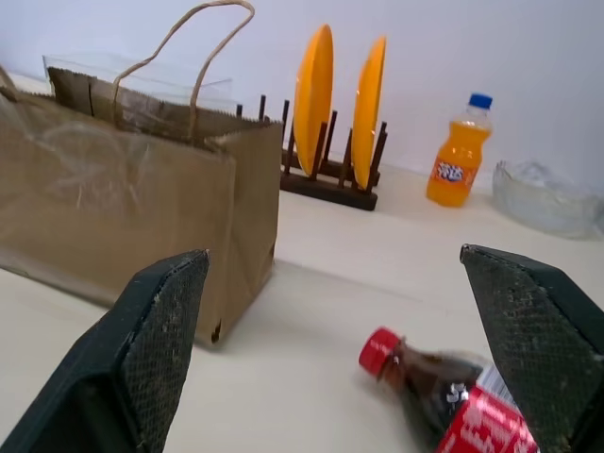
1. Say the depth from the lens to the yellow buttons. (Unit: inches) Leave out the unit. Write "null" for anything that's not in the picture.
null
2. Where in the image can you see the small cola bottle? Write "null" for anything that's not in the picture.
(444, 397)
